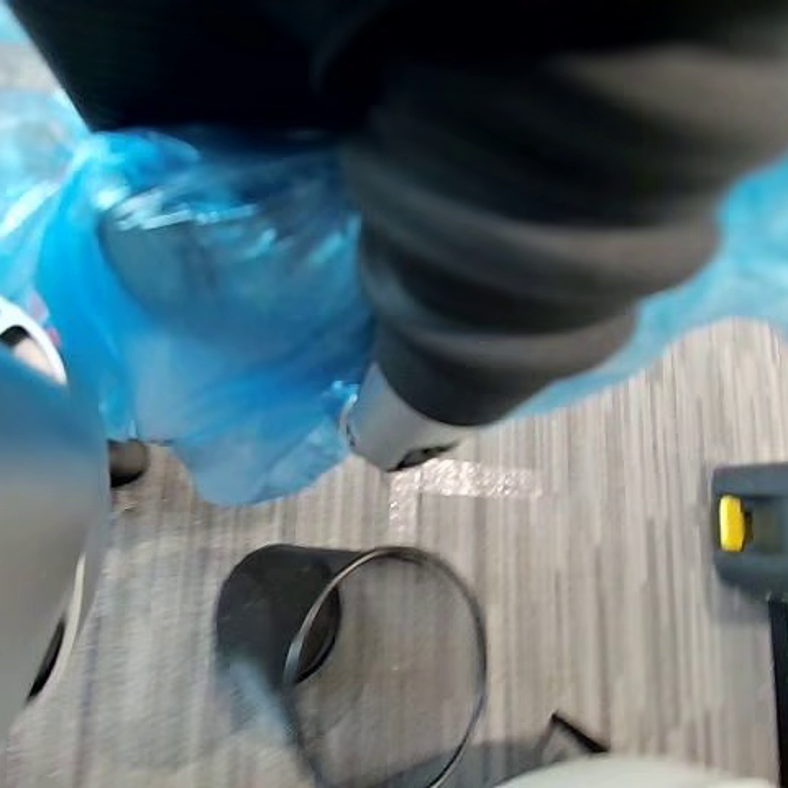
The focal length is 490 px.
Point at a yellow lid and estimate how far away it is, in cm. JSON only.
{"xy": [729, 509], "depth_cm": 114.0}
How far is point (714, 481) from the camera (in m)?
1.196
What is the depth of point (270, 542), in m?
0.653
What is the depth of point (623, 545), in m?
1.087
